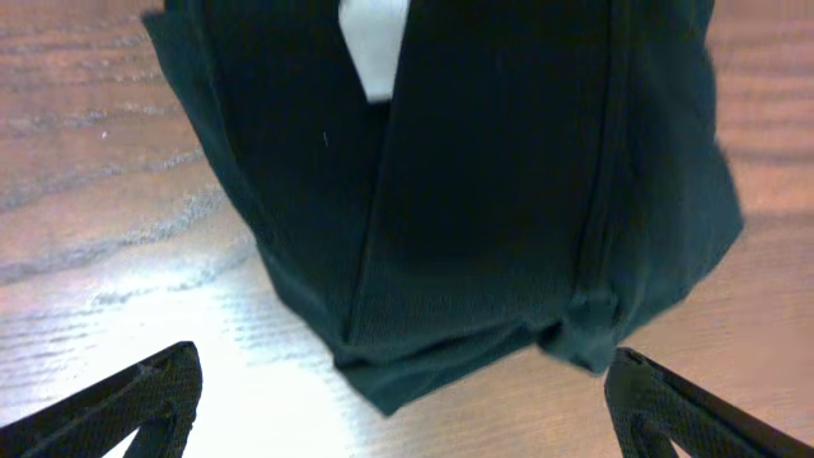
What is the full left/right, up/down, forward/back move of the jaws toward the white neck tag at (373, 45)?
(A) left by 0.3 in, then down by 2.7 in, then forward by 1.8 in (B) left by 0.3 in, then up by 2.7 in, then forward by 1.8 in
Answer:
B
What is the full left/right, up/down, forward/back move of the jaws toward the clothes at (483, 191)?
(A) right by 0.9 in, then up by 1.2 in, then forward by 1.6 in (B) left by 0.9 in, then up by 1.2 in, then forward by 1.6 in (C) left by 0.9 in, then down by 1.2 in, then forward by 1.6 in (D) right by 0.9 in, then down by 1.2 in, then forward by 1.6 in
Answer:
A
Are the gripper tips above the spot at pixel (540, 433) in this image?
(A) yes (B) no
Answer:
A
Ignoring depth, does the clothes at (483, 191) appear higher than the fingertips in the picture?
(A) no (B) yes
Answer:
B
